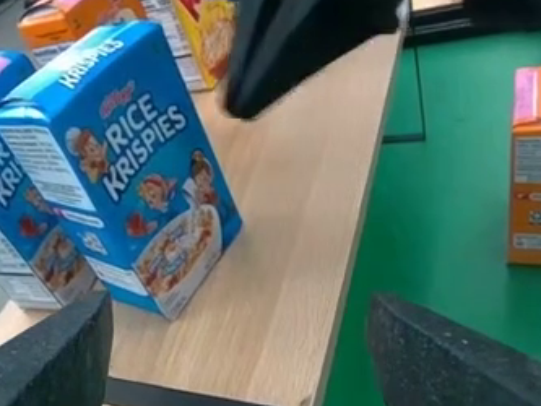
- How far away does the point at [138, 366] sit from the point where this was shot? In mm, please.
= 236
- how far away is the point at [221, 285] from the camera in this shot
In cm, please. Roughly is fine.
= 26
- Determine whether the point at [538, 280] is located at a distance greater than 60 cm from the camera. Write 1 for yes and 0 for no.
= 0
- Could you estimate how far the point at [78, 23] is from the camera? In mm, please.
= 296
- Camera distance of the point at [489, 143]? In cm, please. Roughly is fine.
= 52
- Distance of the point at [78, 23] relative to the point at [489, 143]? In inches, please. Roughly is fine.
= 15
